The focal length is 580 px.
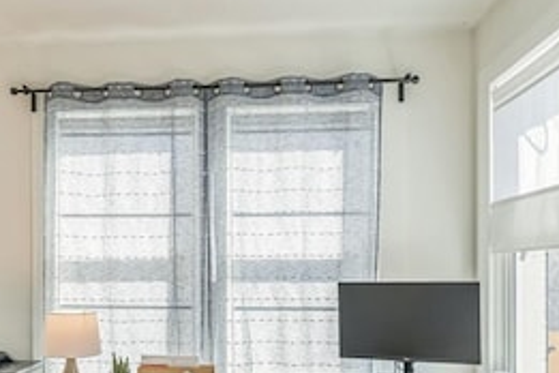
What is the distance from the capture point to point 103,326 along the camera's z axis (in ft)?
9.20

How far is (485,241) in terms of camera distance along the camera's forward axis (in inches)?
112

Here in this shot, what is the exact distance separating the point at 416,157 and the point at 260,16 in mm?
1014

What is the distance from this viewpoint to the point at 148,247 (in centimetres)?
286

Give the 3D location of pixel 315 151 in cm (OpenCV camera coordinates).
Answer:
(16, -15, 294)

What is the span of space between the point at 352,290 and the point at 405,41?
129 cm

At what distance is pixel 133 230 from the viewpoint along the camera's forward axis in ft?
9.41

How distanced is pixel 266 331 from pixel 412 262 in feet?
2.59

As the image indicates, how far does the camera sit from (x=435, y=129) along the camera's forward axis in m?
3.03

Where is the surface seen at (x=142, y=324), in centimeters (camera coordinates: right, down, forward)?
(-70, 70, 282)

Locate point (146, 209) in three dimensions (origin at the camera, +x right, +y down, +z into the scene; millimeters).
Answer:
(-680, 122, 2882)

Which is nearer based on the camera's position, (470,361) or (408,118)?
(470,361)

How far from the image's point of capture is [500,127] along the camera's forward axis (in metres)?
2.83

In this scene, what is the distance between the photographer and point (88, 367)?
279 cm

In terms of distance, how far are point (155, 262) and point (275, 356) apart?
2.50 ft

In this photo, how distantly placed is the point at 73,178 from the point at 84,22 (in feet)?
2.46

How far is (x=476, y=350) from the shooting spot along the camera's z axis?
2349 mm

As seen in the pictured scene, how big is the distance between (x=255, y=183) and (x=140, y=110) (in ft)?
2.28

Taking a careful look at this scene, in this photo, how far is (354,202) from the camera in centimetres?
291

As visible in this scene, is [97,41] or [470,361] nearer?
[470,361]
